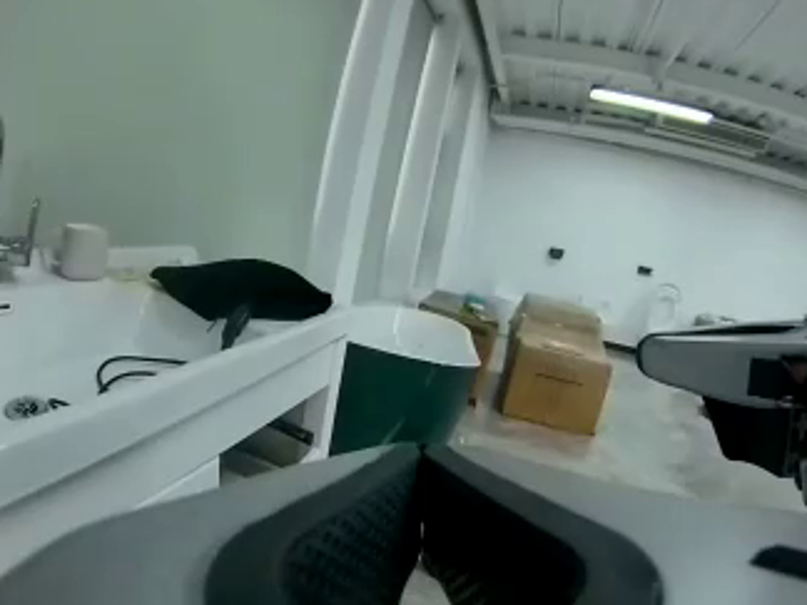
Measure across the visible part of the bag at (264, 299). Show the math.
Actual size ≈ 26.6 cm
Opposite edges: (185, 306), (329, 294)
Size in the image = √((329 − 185)² + (306 − 294)²) = 144 px
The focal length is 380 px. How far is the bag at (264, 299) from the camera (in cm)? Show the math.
Distance = focal length × actual size ÷ size in the image = 380 × 26.6 ÷ 144 = 70.2 cm
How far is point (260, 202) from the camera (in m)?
1.304
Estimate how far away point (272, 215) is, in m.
1.388
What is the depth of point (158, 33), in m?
0.754
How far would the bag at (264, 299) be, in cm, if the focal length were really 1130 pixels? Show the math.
Distance = focal length × actual size ÷ size in the image = 1130 × 26.6 ÷ 144 = 208.7 cm
